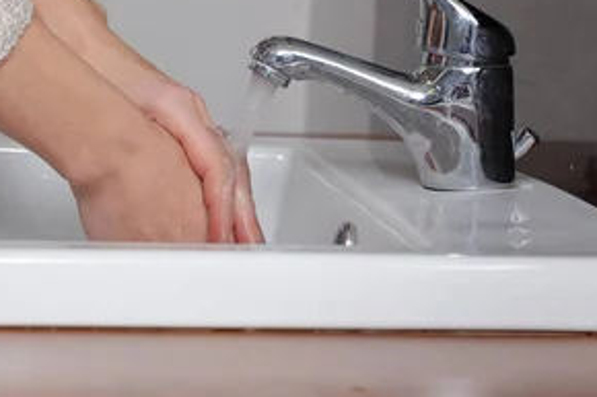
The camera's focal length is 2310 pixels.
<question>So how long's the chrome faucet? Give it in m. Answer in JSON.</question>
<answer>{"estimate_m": 0.16}</answer>
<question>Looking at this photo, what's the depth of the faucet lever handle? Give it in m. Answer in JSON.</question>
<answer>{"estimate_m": 1.26}</answer>
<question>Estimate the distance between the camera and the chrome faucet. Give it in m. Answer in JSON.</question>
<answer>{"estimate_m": 1.26}</answer>
